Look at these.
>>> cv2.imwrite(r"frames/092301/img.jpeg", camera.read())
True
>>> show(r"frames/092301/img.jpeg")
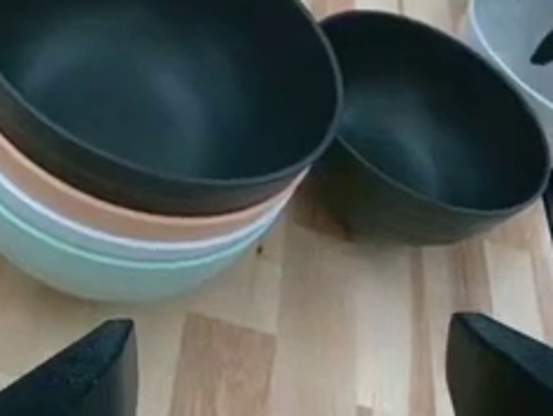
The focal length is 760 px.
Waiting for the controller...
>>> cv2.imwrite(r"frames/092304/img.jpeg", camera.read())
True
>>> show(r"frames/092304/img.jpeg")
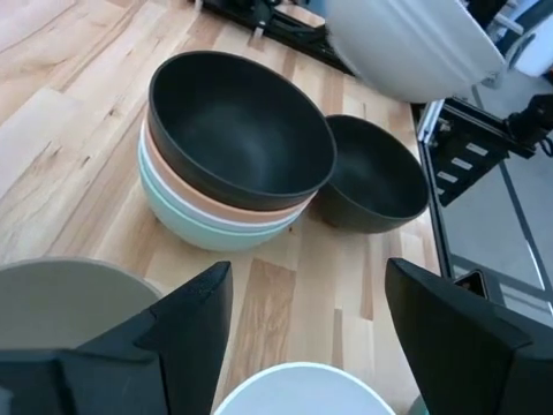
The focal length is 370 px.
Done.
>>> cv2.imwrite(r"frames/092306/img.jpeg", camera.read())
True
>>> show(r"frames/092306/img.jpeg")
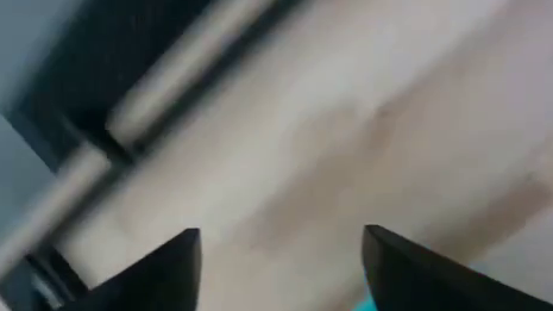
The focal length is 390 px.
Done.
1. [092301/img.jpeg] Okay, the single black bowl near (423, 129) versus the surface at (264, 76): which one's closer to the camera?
the surface at (264, 76)
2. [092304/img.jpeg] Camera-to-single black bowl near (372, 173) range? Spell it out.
forty-seven centimetres
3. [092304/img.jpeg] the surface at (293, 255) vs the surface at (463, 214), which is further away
the surface at (463, 214)
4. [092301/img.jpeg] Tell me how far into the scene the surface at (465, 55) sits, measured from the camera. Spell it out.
forty-seven centimetres
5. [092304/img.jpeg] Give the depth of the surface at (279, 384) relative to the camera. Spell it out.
twenty-four centimetres
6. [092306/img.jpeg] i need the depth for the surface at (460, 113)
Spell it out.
twenty-nine centimetres
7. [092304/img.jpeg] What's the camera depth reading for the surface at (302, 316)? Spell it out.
thirty-five centimetres
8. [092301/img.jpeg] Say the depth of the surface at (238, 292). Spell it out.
thirty-eight centimetres
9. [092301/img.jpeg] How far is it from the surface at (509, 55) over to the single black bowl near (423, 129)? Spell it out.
seventeen centimetres
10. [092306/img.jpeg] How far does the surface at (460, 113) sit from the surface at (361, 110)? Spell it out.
seven centimetres
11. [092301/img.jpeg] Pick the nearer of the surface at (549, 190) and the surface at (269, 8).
the surface at (269, 8)
